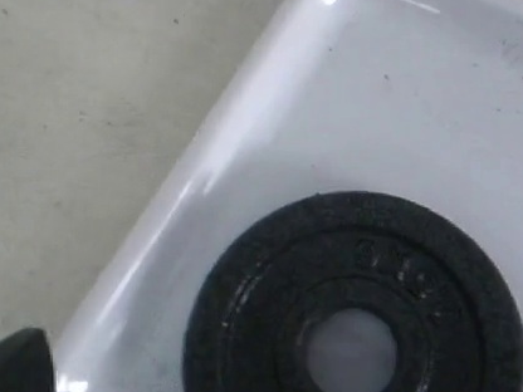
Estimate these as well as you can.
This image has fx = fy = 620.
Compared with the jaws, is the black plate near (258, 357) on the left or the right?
Left

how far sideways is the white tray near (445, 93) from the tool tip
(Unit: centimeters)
Right: 4.0cm

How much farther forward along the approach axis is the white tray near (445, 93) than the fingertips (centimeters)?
8.4cm

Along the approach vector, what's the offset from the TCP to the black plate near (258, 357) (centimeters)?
3.0cm

